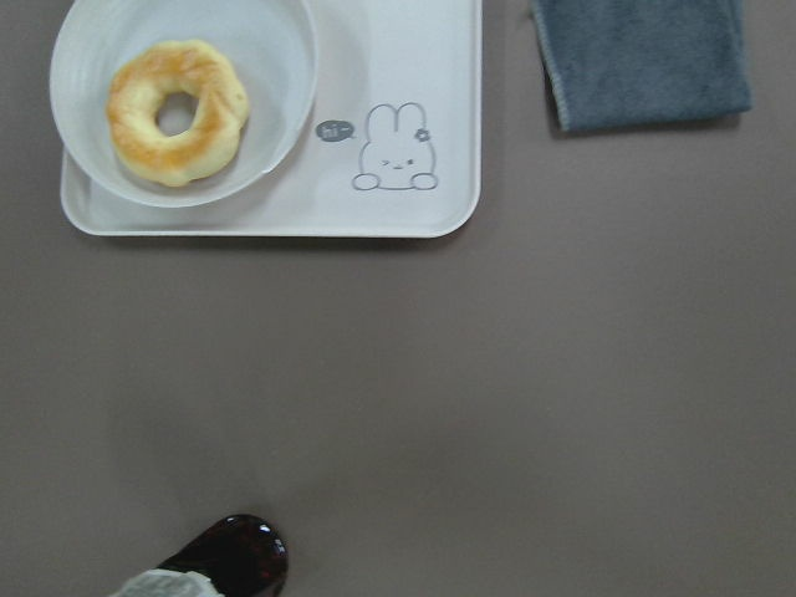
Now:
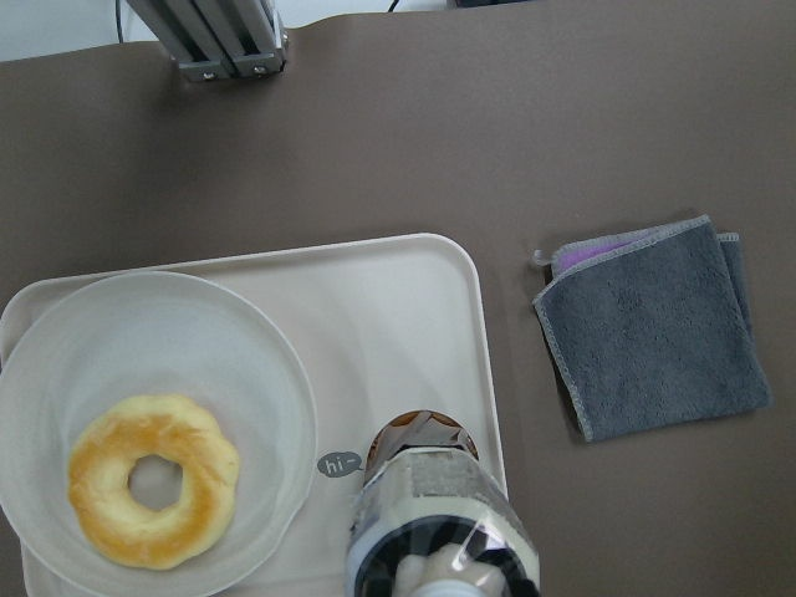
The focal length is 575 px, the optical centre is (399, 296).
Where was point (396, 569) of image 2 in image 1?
out of view
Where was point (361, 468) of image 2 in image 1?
[352, 136]
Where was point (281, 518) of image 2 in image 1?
[276, 159]
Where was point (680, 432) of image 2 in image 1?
[659, 137]
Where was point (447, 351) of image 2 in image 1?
[445, 42]
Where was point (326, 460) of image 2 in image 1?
[323, 126]
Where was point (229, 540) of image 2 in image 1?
[230, 180]
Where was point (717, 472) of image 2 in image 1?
[690, 178]
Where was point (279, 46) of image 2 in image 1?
out of view
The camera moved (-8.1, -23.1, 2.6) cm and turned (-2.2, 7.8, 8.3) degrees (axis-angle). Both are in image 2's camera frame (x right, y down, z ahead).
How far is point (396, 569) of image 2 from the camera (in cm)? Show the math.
In image 1: out of view, so can't triangulate
Depth by eye ≈ 17.3 cm
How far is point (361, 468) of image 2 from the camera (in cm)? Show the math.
In image 1: (352, 136)
Lens distortion: small
With the camera's turn undone = (352, 136) rotated by (2.2, -7.8, -8.3) degrees = (246, 122)
Parallax in y = 122 - 468 = -346 px
Pixels from centre = 122 - 296 = -174 px
Depth = (focal length * move down - pixels from centre * move ahead) / parallax = (575 * (-23.1) - (-174) * 2.6) / (-346) = (-13282.5 - (-452.4)) / (-346) = -12830.1 / (-346) = 37.1 cm
